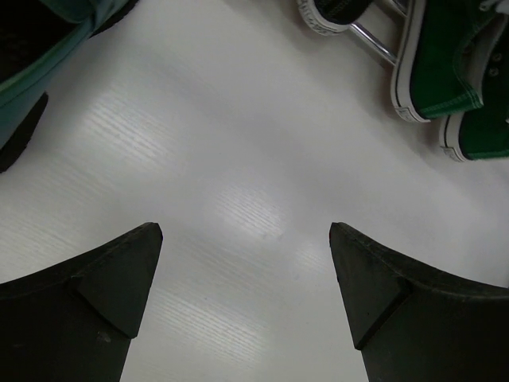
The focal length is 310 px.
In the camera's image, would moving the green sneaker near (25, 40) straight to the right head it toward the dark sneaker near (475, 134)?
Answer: Yes.
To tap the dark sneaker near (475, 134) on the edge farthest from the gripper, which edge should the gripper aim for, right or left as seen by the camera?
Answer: Right.
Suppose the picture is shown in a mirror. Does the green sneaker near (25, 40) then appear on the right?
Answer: Yes.
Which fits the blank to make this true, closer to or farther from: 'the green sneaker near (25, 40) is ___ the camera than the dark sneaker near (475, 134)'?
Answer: Closer to.
